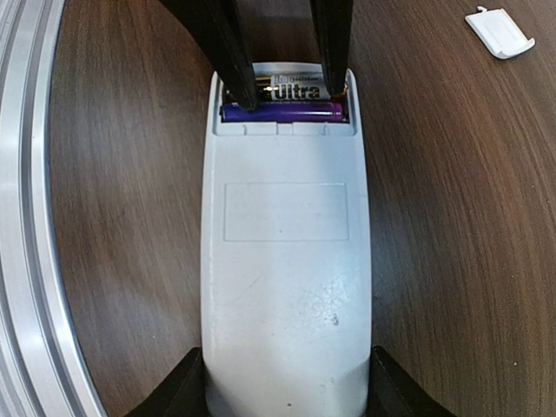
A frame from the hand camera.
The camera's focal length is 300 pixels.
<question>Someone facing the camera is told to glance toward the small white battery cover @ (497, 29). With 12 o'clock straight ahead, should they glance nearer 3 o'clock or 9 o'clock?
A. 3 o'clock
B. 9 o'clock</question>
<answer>B</answer>
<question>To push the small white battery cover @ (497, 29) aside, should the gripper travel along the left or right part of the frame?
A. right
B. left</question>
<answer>A</answer>
